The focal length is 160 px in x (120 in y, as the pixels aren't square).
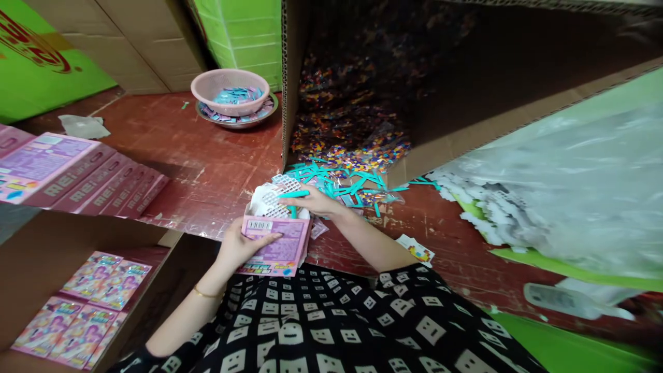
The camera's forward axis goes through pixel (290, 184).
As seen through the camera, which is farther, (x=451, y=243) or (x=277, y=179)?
(x=451, y=243)

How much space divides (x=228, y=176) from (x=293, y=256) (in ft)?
1.220

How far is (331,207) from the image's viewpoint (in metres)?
0.299

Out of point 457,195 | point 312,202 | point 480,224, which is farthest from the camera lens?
point 457,195

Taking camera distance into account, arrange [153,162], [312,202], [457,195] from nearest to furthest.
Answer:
[312,202], [457,195], [153,162]

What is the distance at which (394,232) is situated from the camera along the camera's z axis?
1.504 ft

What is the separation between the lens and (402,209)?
49.5cm

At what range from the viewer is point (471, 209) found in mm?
479

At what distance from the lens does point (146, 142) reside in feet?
2.001

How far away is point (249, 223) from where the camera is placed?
30.6cm

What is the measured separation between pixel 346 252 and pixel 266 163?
0.429m

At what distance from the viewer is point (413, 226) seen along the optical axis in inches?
18.52

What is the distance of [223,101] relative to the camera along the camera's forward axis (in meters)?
0.604

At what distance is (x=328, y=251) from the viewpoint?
1.396ft

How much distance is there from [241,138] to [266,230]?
0.495m

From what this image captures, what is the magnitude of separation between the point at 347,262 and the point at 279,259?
19.6cm

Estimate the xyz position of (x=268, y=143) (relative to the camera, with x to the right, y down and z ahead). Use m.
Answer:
(-0.084, -0.204, 0.610)

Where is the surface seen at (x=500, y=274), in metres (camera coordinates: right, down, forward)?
(0.530, 0.306, 0.412)

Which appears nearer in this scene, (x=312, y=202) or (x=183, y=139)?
(x=312, y=202)

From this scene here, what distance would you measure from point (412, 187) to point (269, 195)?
0.503 metres

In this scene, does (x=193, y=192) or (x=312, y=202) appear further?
(x=193, y=192)

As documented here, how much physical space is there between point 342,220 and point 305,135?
41.3 cm

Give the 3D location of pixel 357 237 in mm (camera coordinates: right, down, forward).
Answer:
(126, 134, 306)
